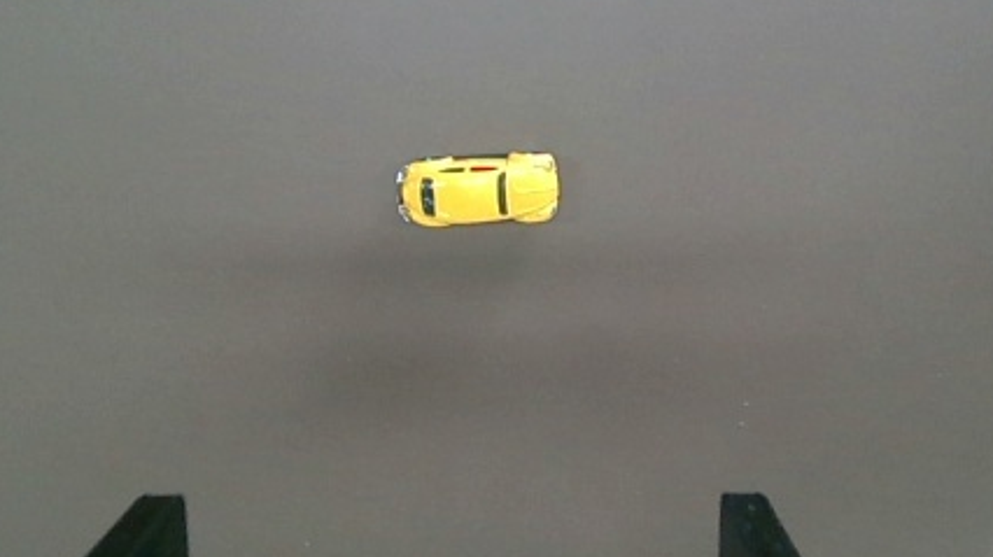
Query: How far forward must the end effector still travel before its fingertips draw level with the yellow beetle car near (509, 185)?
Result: 439 millimeters.
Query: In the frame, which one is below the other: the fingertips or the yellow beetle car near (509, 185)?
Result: The fingertips.
